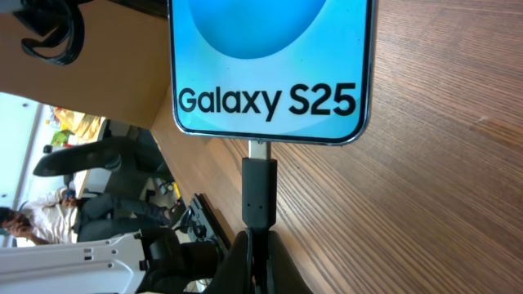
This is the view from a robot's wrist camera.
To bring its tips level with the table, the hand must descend 25 centimetres.
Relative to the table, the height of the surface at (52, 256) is 27 centimetres.
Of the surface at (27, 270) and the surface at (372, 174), the surface at (372, 174) is lower.
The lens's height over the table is 32 centimetres.
